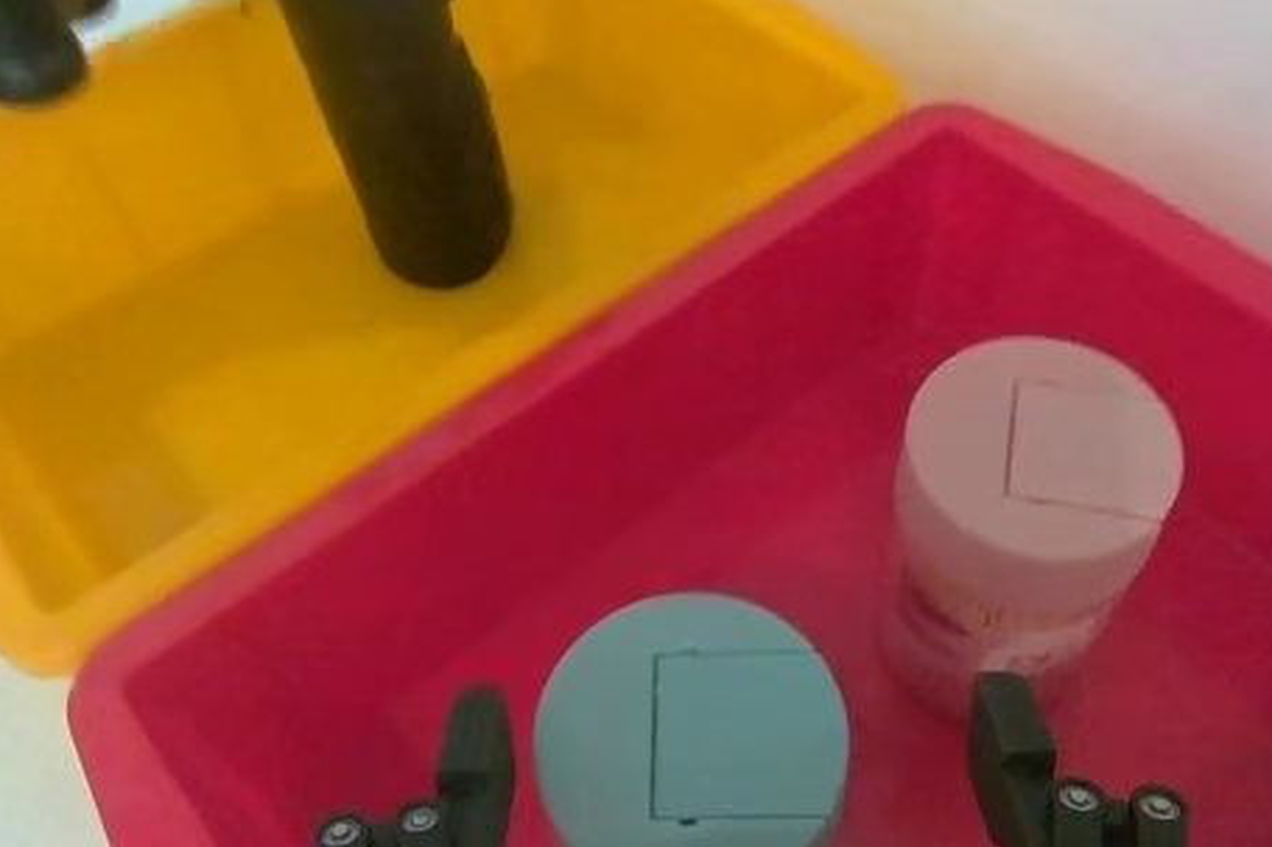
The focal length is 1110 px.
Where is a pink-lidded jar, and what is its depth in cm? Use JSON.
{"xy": [1044, 454], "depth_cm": 20.0}
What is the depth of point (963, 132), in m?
0.273
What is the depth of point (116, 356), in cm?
33.1
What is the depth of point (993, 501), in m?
0.195
